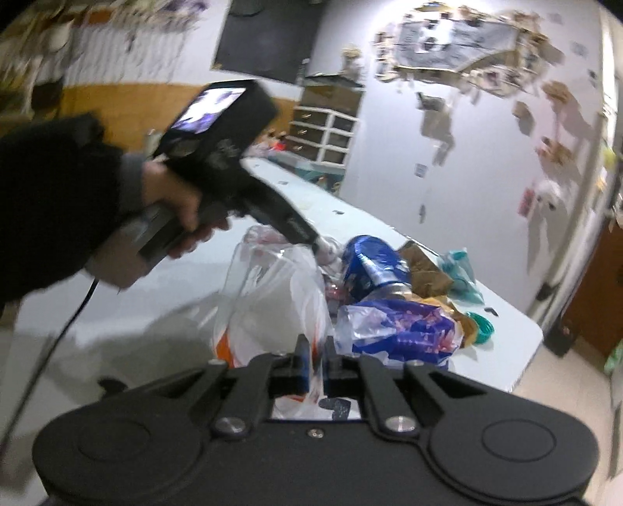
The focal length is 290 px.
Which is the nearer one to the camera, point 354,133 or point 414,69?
point 414,69

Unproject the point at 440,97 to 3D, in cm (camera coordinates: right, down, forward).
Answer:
(52.9, -75.1, 101.9)

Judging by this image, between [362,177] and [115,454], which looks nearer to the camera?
[115,454]

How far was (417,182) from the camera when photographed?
1.208 m

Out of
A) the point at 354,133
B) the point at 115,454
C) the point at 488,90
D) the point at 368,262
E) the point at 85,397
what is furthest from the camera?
the point at 354,133

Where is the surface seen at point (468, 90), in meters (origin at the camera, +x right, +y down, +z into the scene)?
(0.612, -0.735, 0.906)

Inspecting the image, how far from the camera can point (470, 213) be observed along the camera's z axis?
1017 mm

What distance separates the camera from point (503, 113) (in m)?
0.811

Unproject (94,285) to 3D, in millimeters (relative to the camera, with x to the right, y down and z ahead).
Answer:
(-257, 18, 258)

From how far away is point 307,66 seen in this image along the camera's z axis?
66.79 inches

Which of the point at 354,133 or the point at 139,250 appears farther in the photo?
the point at 354,133

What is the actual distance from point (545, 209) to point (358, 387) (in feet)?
3.428

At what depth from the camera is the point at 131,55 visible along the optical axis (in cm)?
100.0

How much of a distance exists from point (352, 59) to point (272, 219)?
157.0 cm

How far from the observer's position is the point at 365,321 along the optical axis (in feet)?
0.793

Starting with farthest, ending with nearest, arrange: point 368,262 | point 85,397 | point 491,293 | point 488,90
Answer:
point 488,90 > point 491,293 > point 368,262 > point 85,397

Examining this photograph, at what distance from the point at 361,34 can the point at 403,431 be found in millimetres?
1903

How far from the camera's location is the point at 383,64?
1.220m

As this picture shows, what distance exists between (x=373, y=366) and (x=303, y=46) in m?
2.206

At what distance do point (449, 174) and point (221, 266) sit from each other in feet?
3.417

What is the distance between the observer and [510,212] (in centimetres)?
87.7

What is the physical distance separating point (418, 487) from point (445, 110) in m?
1.323

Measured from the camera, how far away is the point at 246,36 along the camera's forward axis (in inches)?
52.86
